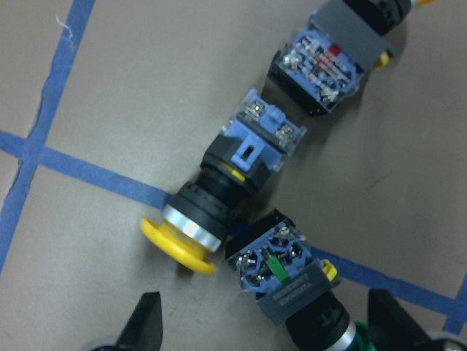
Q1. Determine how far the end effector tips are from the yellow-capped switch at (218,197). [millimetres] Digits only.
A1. 57

